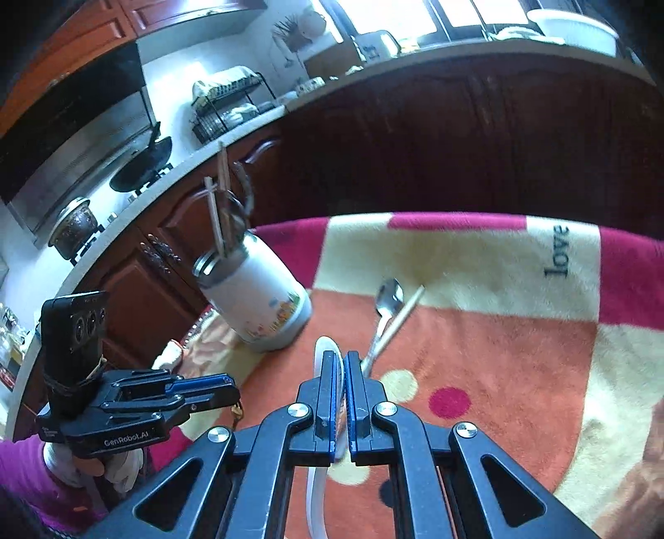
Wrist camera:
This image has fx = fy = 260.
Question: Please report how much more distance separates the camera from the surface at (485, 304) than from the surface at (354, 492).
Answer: About 2.1 inches

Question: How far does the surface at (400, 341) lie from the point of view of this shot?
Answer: About 9.5 inches

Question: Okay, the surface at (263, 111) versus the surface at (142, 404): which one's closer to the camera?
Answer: The surface at (142, 404)

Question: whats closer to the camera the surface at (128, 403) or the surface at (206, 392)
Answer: The surface at (128, 403)

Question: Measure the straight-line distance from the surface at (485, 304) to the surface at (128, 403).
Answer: About 12.0 inches

